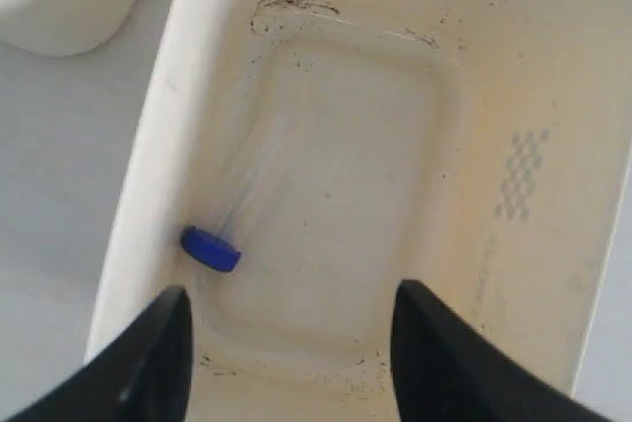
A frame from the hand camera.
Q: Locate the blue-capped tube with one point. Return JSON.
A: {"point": [229, 215]}
